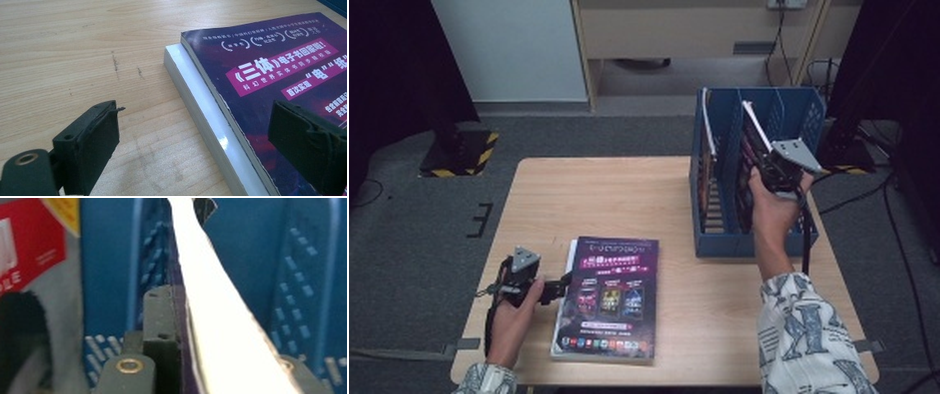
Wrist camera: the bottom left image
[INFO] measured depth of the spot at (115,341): 278mm
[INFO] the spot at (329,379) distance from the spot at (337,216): 177mm
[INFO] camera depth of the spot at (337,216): 137mm
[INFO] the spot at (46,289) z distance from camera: 213mm
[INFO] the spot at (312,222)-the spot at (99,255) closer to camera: the spot at (312,222)
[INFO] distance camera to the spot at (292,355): 183mm
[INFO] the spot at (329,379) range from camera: 272mm
